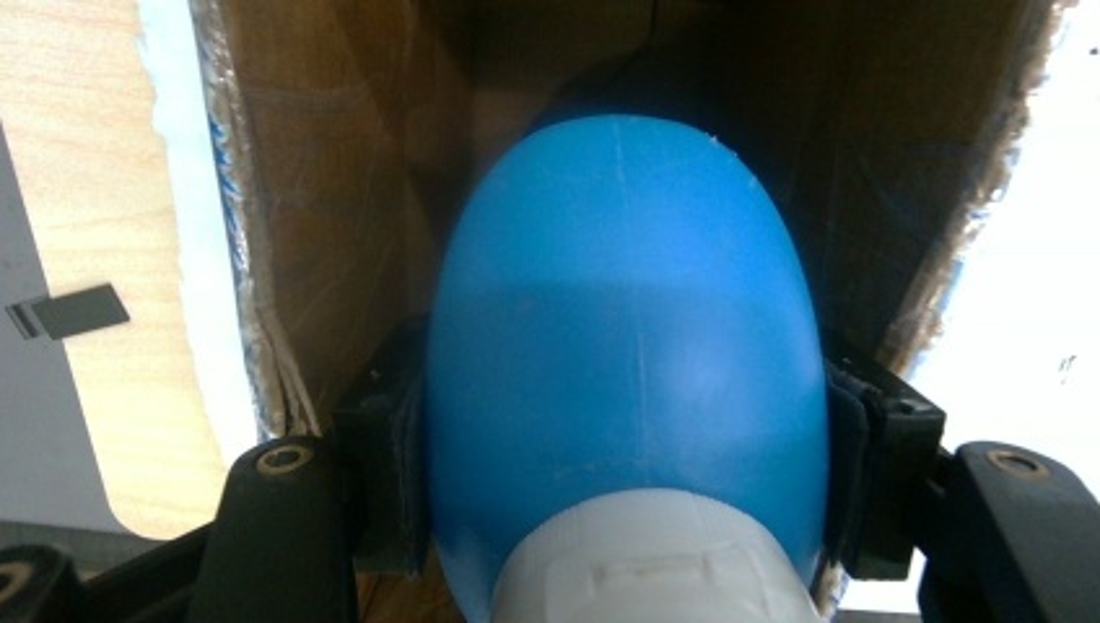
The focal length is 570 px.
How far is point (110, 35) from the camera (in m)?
0.23
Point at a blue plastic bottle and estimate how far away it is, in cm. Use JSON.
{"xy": [629, 377], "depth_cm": 6.8}
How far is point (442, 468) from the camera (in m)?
0.08
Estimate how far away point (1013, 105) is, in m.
0.07
